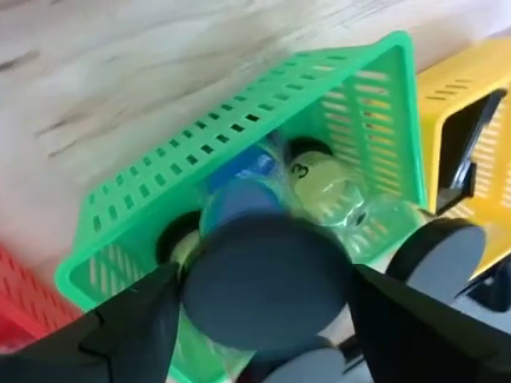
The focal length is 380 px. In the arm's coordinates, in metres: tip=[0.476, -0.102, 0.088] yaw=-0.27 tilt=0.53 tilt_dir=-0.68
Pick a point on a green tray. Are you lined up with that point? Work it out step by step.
Green tray: pixel (350, 110)
Going straight down, the gripper lands at: (265, 279)
Gap right in the image ≈ 0.088 m
Gap up in the image ≈ 0.018 m
Image right, in the arm's axes = (cos(yaw), sin(yaw)) = (cos(-0.27), sin(-0.27)) = (0.964, -0.267)
Image up, in the arm's axes = (-sin(yaw), cos(yaw)) = (0.267, 0.964)
Move = gap right × image right + gap up × image up = 0.088 × (0.964, -0.267) + 0.018 × (0.267, 0.964) = (0.090, -0.006) m
New position = tip + move = (0.476, -0.102) + (0.090, -0.006) = (0.566, -0.108) m
Distance to move = √(0.090² + (-0.006)²) = 0.090 m
Lined up (within 0.02 m)? 0.090 ≥ 0.02, so no
